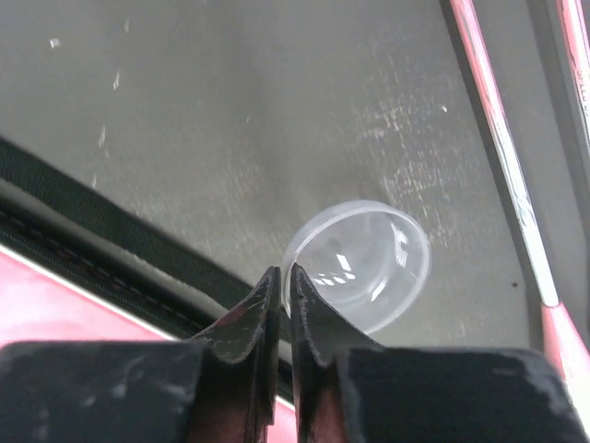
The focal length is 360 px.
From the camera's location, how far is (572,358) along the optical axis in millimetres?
190

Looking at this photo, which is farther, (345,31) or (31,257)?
(31,257)

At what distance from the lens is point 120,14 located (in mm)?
150

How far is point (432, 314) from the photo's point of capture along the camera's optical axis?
0.201 meters

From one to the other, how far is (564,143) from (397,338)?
128 mm

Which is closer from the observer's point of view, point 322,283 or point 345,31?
point 345,31

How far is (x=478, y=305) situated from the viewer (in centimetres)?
19.8

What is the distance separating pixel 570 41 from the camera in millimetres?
142

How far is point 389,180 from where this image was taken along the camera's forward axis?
0.173m

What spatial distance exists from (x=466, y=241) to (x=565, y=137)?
63 mm

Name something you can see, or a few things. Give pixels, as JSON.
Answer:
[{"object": "clear cap", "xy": [364, 259]}]

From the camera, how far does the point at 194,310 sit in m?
0.199

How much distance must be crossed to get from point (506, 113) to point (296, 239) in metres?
0.110

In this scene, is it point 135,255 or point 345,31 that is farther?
point 135,255

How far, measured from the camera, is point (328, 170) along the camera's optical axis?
0.172 metres

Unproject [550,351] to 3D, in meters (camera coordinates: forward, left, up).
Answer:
(0.197, -0.141, -0.070)

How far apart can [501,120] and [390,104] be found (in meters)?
0.048

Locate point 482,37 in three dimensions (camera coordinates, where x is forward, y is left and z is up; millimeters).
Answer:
(146, -77, 77)
